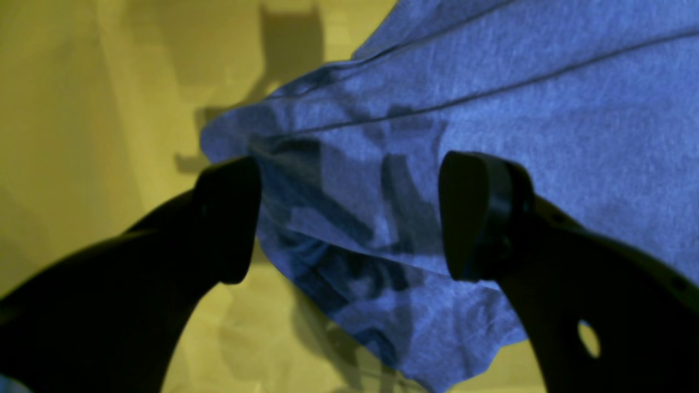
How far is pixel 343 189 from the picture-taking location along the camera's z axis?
166mm

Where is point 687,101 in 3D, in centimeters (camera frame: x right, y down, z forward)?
(18.9, -5.6, 16.4)

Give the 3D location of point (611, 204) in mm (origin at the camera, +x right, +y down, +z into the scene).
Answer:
(157, 3, 180)

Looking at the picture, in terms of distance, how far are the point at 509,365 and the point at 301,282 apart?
0.159 meters

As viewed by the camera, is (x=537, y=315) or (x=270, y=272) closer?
(x=537, y=315)

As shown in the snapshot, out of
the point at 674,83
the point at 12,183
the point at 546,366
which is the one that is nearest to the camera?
the point at 546,366

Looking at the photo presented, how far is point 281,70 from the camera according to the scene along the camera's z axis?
0.192 meters

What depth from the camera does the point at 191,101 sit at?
202 mm

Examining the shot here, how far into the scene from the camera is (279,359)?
226mm

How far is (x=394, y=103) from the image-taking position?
0.544ft

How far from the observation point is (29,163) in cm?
22.3

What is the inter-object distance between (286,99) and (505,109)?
0.422 feet

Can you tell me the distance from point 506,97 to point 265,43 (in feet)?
0.503

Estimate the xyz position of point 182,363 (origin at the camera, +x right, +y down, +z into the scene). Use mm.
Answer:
(-141, 134, 240)

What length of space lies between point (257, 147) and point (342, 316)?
5.07 inches

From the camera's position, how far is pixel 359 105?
0.163 meters

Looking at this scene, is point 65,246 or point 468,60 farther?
point 65,246

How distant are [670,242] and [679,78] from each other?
0.313 feet

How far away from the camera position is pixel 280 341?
0.224 metres

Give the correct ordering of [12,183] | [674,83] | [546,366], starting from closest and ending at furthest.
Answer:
[546,366], [674,83], [12,183]

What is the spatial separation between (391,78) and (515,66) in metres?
0.071

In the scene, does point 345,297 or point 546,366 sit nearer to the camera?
point 546,366

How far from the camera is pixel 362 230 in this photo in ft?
0.573
